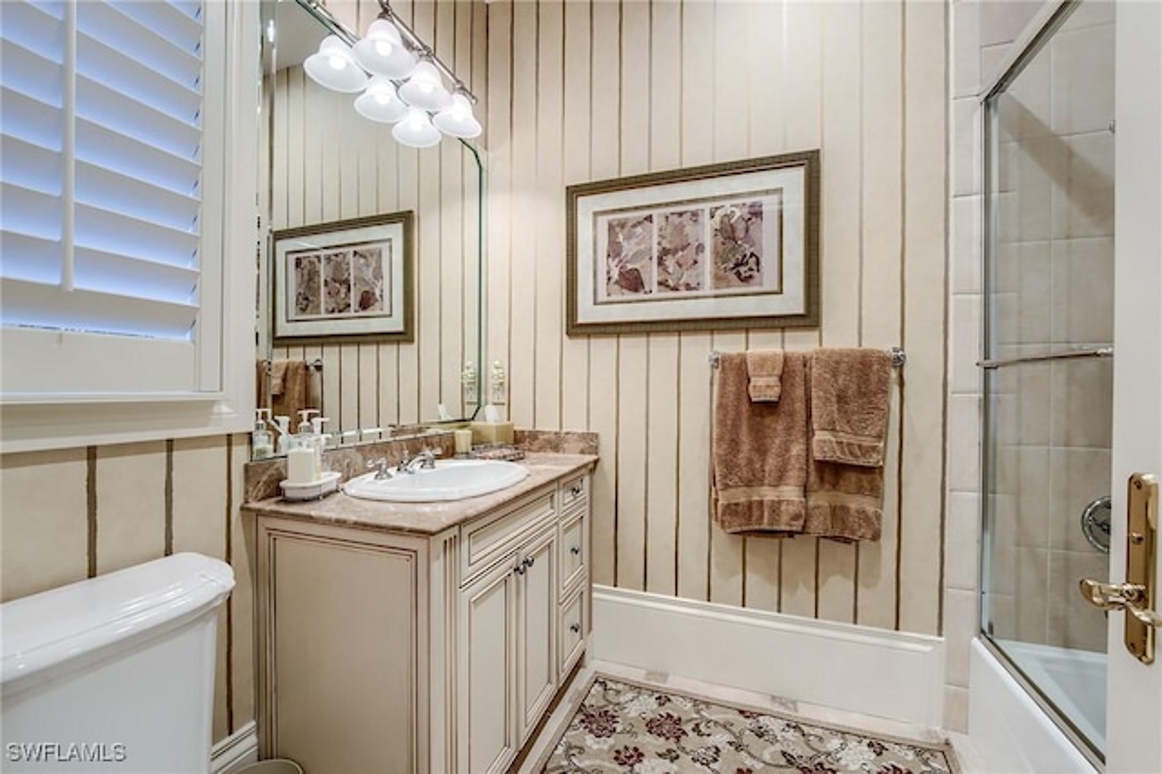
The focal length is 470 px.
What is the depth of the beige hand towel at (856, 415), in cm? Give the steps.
Edge pixels: (851, 348), (851, 466)
Physical span ≈ 39.2 cm
Span in the image = 466 - 348 = 118 px
Depth = focal length * physical span / span in the image = 470 * 39.2 / 118 = 156.1 cm
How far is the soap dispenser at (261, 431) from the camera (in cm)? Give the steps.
Edge pixels: (262, 408), (262, 459)
Physical span ≈ 13.1 cm
Span in the image = 459 - 408 = 51 px
Depth = focal length * physical span / span in the image = 470 * 13.1 / 51 = 120.7 cm
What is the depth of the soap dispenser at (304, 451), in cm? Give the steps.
Edge pixels: (304, 409), (304, 484)
Physical span ≈ 19.2 cm
Span in the image = 484 - 409 = 75 px
Depth = focal length * physical span / span in the image = 470 * 19.2 / 75 = 120.3 cm
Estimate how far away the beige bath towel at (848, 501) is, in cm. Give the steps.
Edge pixels: (844, 464), (844, 541)
Physical span ≈ 26.3 cm
Span in the image = 541 - 464 = 77 px
Depth = focal length * physical span / span in the image = 470 * 26.3 / 77 = 160.5 cm
